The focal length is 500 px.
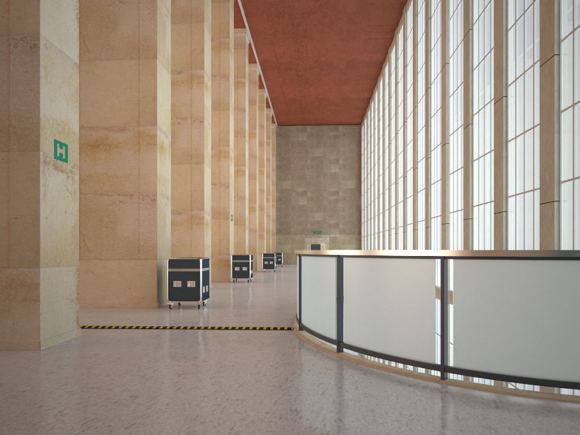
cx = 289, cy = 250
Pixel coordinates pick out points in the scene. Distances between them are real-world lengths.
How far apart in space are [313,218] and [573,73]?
51.3 m

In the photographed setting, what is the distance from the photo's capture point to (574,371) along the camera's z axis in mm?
5926

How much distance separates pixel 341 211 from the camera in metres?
62.3

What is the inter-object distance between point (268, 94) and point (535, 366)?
47.5 m

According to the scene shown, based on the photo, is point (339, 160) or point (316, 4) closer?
point (316, 4)

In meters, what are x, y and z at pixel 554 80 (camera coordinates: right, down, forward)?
(6.33, -4.07, 11.98)

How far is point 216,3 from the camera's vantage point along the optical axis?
28685 mm

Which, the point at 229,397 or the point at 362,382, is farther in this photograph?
the point at 362,382

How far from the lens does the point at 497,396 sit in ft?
19.8

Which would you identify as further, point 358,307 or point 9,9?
point 9,9

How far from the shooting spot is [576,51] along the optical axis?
37.0 feet

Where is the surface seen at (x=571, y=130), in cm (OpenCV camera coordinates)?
(645, -274, 1147)

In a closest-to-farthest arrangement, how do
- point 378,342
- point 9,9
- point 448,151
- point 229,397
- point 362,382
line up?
1. point 229,397
2. point 362,382
3. point 378,342
4. point 9,9
5. point 448,151

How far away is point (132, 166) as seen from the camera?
50.9 ft

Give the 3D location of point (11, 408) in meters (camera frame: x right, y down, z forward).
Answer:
(-3.12, 1.77, 5.61)

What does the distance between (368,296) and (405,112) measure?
2647 centimetres

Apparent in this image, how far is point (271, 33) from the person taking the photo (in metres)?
36.0

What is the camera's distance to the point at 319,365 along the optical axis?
7678 millimetres

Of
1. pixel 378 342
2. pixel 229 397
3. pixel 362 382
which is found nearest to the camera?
pixel 229 397

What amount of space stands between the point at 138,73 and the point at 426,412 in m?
13.8

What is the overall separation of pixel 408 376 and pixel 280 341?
3.28 meters

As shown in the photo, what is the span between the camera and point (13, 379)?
6.84 m

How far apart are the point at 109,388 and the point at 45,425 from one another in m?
1.36
